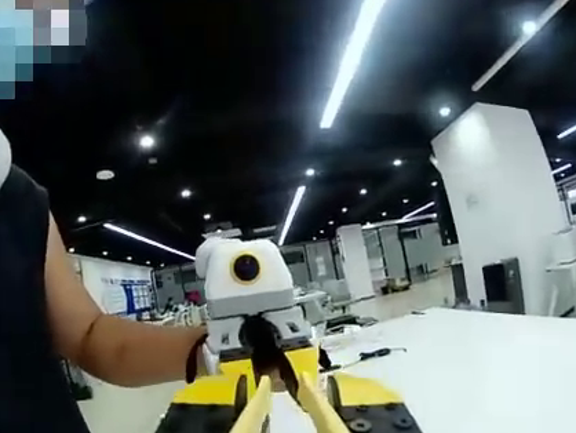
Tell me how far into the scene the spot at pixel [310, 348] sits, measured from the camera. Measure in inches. 8 inches
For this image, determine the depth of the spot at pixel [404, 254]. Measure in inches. 214 inches
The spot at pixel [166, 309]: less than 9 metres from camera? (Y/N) Y
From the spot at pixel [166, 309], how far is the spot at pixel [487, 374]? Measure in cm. 580 centimetres
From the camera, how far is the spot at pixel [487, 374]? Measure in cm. 61 centimetres
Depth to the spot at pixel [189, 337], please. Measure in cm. 32 centimetres
